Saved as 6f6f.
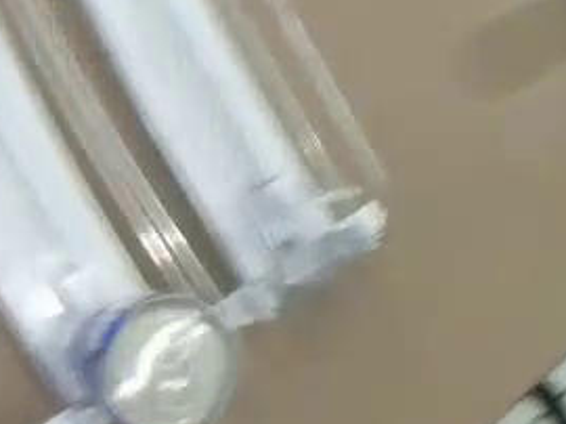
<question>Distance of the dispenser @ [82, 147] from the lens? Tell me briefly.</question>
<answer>404 mm from the camera.</answer>
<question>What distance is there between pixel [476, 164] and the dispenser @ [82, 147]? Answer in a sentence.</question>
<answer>They're about 260 mm apart.</answer>
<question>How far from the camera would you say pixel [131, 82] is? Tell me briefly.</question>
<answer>About 415 mm from the camera.</answer>
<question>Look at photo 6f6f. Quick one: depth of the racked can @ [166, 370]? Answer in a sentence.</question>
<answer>Its depth is about 267 mm.</answer>
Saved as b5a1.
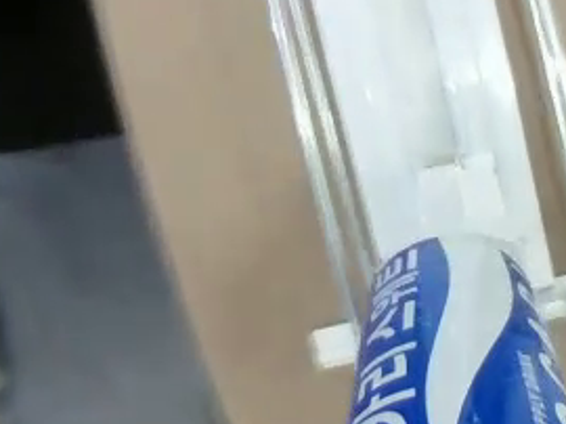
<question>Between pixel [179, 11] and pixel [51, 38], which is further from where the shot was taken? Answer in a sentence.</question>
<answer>That's pixel [51, 38].</answer>
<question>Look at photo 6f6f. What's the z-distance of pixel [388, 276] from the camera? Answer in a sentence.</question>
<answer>It's about 464 mm away.</answer>
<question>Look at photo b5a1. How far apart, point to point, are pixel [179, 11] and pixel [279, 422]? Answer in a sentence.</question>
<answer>I'd say 176 mm.</answer>
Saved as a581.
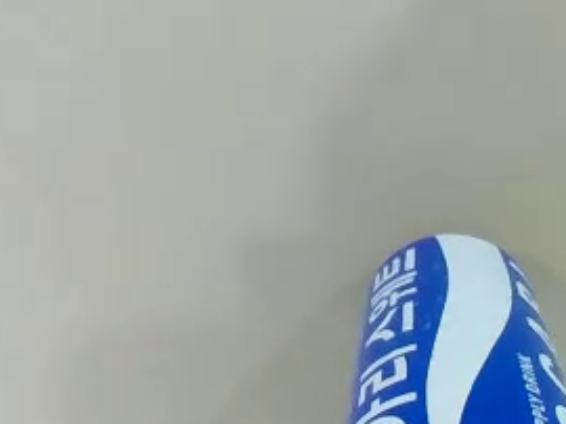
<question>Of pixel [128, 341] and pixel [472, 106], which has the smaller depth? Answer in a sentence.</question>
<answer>Pretty sure it's pixel [472, 106].</answer>
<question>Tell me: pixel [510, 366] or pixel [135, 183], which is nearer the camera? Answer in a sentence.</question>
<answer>Pixel [510, 366] is closer to the camera.</answer>
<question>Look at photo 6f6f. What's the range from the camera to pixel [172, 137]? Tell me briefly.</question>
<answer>Around 419 mm.</answer>
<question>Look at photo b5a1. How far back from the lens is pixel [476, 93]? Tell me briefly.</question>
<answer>About 269 mm.</answer>
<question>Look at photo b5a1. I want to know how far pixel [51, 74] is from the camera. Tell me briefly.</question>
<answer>Depth: 834 mm.</answer>
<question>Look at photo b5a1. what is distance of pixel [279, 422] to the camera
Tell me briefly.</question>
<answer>321 mm from the camera.</answer>
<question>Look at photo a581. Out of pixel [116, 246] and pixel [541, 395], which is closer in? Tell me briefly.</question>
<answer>Pixel [541, 395], it seems.</answer>
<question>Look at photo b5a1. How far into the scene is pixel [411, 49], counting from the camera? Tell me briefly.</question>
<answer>Roughly 271 mm.</answer>
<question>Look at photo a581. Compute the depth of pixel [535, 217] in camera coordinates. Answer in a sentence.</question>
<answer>The depth is 231 mm.</answer>
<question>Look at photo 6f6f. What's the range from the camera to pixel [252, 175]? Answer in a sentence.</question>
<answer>It's 433 mm away.</answer>
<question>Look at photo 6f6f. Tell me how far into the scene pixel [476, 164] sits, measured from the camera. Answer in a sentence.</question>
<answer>I'd say 503 mm.</answer>
